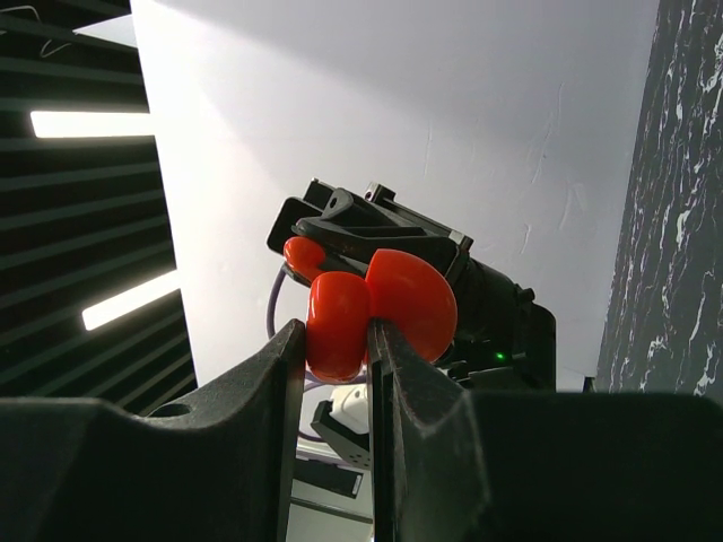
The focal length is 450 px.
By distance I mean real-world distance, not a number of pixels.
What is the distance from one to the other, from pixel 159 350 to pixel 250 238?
191.4 centimetres

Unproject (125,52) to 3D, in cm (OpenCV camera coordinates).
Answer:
(-122.4, -115.4, 227.5)

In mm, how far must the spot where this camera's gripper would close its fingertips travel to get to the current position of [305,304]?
852

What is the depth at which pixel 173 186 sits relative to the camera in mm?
1013

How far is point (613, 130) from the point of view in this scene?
69.0cm

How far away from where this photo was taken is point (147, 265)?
2.52m

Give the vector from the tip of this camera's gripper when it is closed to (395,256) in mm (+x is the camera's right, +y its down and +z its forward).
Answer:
(19, -23, 1)

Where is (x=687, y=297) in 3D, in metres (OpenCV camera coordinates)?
(0.317, 0.022, 0.428)

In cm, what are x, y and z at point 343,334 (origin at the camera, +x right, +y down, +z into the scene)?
(-0.5, 1.8, 13.2)

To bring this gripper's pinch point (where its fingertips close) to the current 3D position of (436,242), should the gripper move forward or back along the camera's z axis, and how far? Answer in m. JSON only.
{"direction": "forward", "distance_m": 0.065}

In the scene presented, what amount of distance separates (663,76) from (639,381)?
38.6 cm

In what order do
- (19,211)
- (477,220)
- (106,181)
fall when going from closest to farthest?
(477,220) → (19,211) → (106,181)

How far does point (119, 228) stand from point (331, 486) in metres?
1.79

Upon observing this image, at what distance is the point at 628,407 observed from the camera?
0.112 ft

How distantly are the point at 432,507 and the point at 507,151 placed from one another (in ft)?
2.55

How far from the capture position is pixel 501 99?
0.73 m

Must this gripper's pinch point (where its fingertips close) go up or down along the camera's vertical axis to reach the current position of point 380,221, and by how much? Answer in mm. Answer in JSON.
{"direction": "up", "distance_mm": 46}

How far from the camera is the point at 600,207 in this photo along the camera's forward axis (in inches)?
28.81

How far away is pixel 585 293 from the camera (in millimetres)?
786

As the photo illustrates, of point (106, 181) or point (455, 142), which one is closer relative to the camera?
point (455, 142)

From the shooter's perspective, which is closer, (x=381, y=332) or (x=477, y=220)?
(x=381, y=332)

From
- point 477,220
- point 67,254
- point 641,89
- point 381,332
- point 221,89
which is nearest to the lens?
point 381,332

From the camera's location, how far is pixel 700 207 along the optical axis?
41.4 centimetres

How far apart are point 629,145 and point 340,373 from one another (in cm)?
73.5

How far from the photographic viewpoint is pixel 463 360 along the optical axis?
33.6cm

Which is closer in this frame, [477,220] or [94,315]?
[477,220]

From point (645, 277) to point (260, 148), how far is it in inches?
28.15
